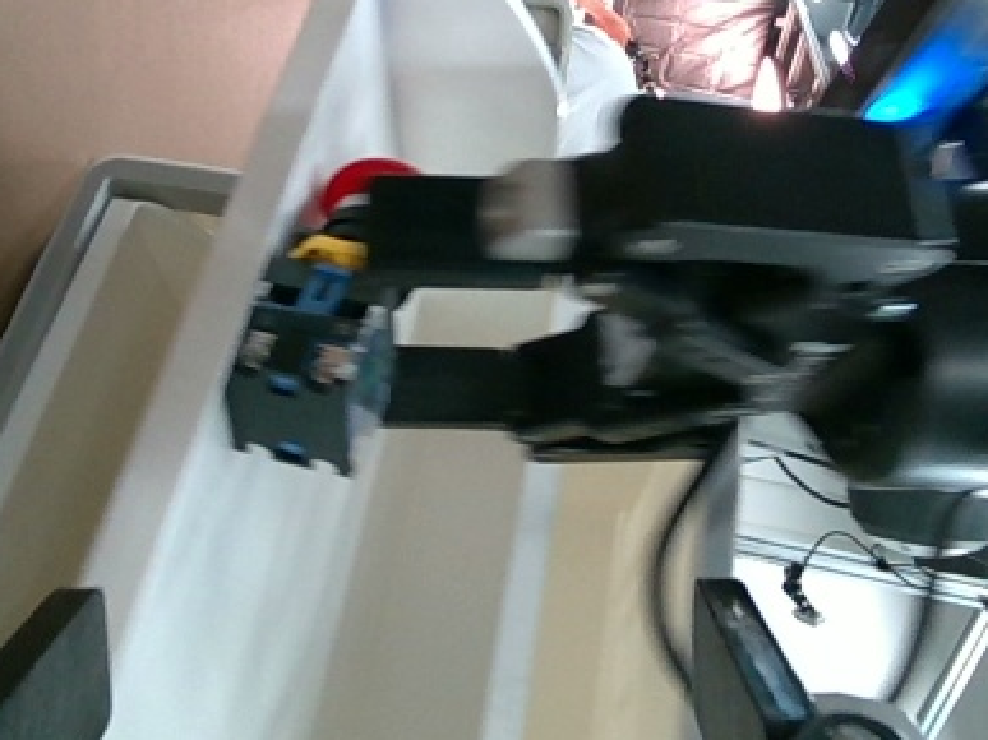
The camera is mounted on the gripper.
What is the lateral distance, with direction, from the gripper tips to the drawer at pixel (195, 555), in centimetres? Round it. Answer: left: 5
my fingertips and the button at pixel (317, 371): how far apart, in centimetres? Round it. Leave out the unit. Answer: 7
Does the TCP fall short of the drawer at pixel (195, 555) after 8 cm along its heading? Yes or no? Answer: no
